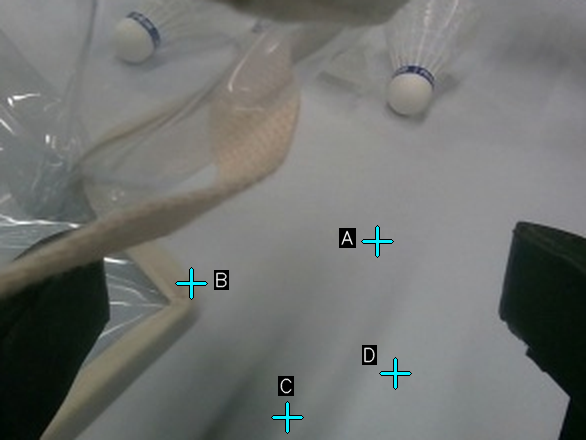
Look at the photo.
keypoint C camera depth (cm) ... 15.2
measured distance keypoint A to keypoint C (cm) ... 9.3
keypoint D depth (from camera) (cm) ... 17.1
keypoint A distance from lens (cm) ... 21.1
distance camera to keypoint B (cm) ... 17.5
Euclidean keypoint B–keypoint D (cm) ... 8.7
